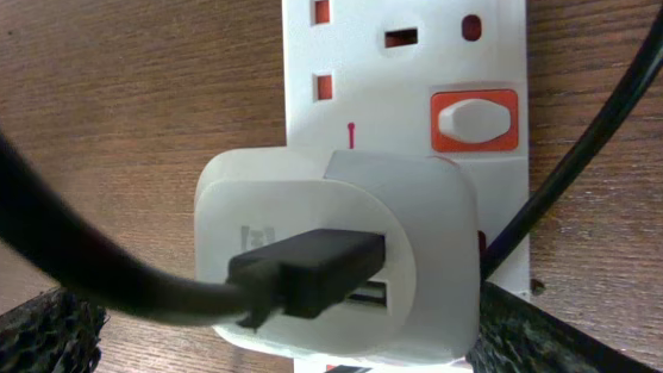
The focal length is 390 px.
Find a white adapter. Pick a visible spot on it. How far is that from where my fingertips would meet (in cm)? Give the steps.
Where the fingertips would meet: pixel (284, 299), depth ≈ 9.5 cm
White adapter: pixel (406, 68), depth ≈ 10.3 cm
Ahead = object depth - fingertip depth = 10.3 - 9.5 = 0.8 cm
Right of the fingertips ≈ 3.2 cm
Down from the fingertips ≈ -5.9 cm
Total distance = sqrt(ahead^2 + right^2 + down^2) = sqrt(0.8^2 + 3.2^2 + (-5.9)^2) = 6.8 cm
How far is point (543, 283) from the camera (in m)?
0.113
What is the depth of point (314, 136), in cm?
11.4
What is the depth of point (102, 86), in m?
0.187
